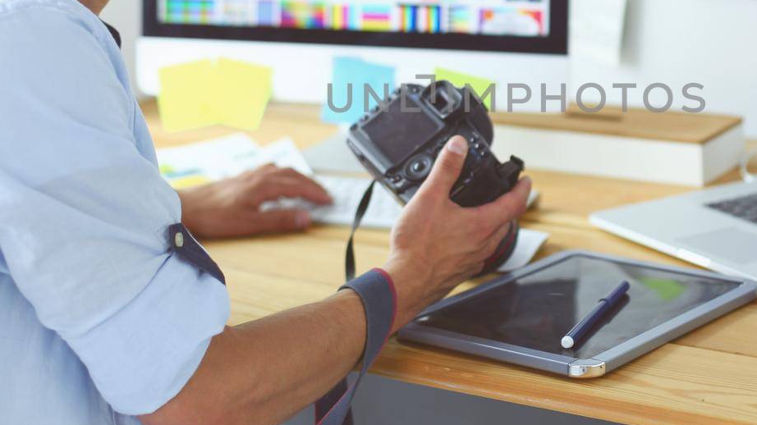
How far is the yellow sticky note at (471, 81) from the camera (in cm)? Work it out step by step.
Endpoints: (434, 69), (495, 105)
True span ~ 8.8 cm
Span in the image = sqrt((495 - 434)**2 + (105 - 69)**2) = 71 px
Focal length ~ 1050 px
Distance = focal length * true span / span in the image = 1050 * 8.8 / 71 = 130.1 cm
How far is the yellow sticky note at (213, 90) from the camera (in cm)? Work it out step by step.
Endpoints: (156, 95), (272, 94)
True span ~ 15.4 cm
Span in the image = sqrt((272 - 156)**2 + (95 - 94)**2) = 116 px
Distance = focal length * true span / span in the image = 1050 * 15.4 / 116 = 139.4 cm
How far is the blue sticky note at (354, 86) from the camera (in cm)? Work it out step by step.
Endpoints: (330, 82), (397, 82)
True span ~ 8.6 cm
Span in the image = 397 - 330 = 67 px
Distance = focal length * true span / span in the image = 1050 * 8.6 / 67 = 134.8 cm
